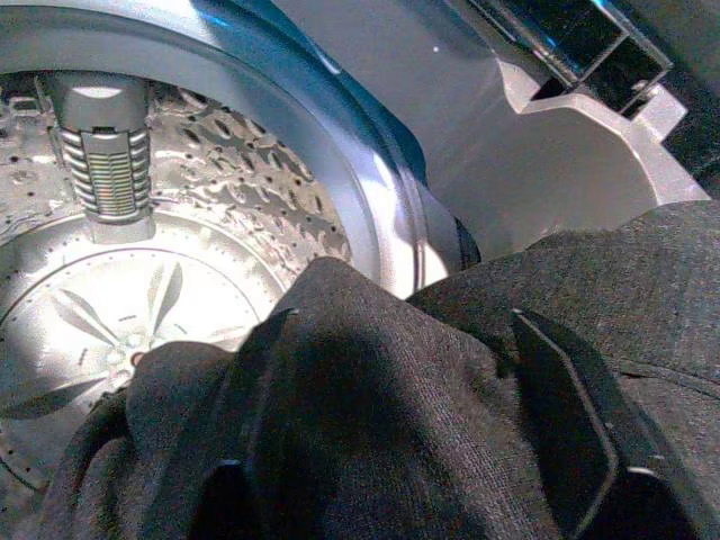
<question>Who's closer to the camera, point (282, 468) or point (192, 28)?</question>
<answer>Pretty sure it's point (282, 468).</answer>
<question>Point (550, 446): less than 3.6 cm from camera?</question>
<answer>No</answer>
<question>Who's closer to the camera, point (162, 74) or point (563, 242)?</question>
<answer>Point (563, 242) sits closer.</answer>
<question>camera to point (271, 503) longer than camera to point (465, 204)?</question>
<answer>No</answer>
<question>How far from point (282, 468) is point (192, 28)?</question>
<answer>Approximately 29.6 cm.</answer>
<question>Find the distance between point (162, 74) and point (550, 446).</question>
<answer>I get 34.2 cm.</answer>
